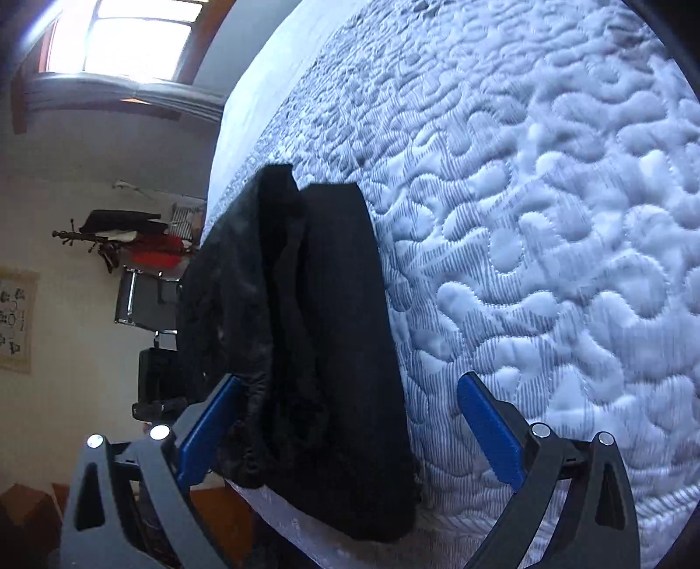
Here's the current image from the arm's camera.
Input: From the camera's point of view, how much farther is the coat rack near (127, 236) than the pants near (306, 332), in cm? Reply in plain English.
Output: The coat rack near (127, 236) is more remote from the camera than the pants near (306, 332) by 138 centimetres.
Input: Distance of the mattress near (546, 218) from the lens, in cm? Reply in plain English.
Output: The distance between the camera and the mattress near (546, 218) comes out to 9 centimetres.
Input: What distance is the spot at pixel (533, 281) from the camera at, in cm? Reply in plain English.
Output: The scene depth at the spot at pixel (533, 281) is 9 centimetres.
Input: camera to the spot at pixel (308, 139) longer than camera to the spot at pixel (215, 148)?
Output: Nope
